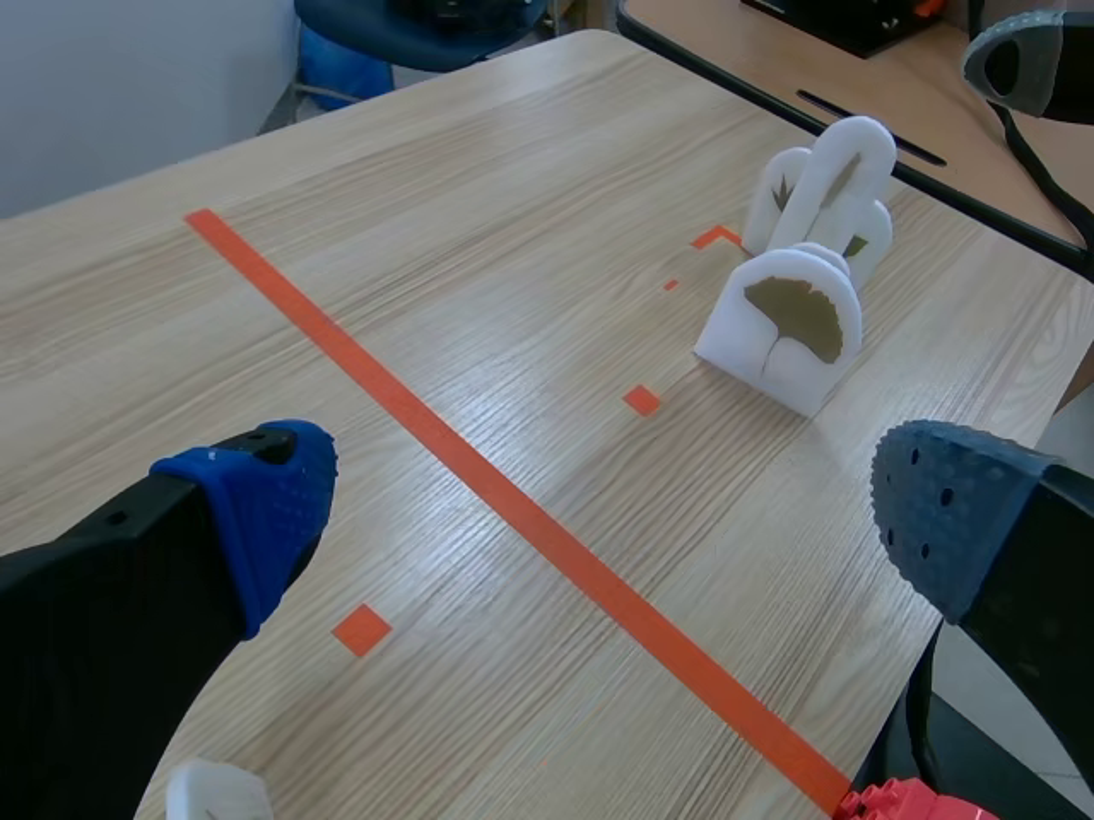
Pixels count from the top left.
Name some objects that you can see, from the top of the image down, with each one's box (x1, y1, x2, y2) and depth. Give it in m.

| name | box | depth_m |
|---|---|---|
| white plastic object | [769, 116, 896, 253] | 0.407 |
| white plastic object | [742, 118, 896, 290] | 0.489 |
| white plastic object | [696, 246, 862, 417] | 0.436 |

